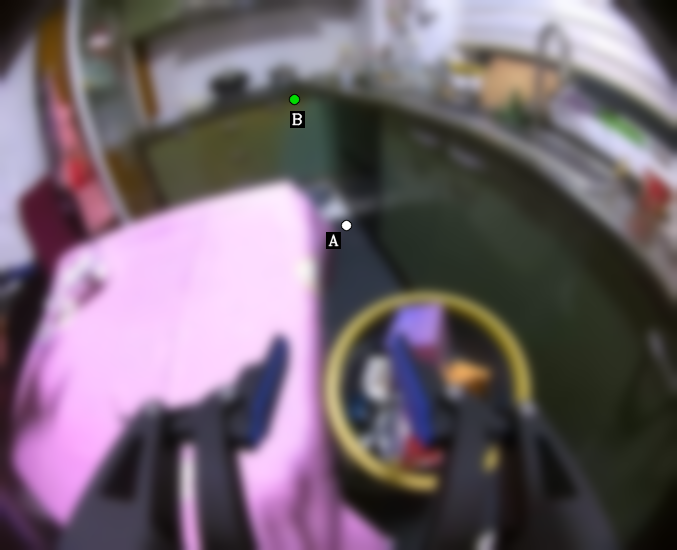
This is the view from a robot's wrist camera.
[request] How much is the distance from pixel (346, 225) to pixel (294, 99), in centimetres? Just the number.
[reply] 94
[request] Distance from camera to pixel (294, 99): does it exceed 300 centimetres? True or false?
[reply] False.
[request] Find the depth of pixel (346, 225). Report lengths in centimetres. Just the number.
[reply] 158
